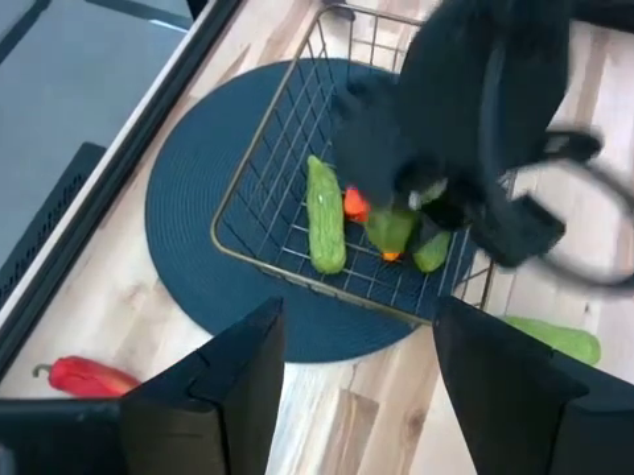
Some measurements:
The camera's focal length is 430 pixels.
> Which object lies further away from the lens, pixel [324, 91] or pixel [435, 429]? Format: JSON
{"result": "pixel [324, 91]"}
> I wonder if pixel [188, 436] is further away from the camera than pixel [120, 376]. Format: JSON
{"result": false}
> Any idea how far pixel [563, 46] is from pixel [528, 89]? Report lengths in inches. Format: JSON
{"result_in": 0.7}
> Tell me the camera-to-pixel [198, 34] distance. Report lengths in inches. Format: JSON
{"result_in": 22.7}
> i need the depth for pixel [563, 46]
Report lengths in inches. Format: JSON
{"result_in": 5.7}
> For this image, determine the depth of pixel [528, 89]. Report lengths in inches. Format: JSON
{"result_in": 6.2}
